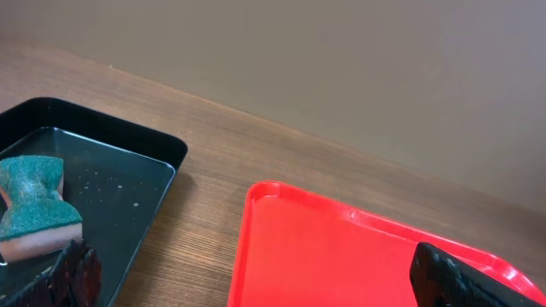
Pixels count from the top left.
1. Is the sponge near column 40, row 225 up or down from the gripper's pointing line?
Move the gripper down.
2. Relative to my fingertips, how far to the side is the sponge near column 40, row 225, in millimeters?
Roughly 160 mm left.
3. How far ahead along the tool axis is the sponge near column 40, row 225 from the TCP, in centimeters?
Around 11.2 cm forward.
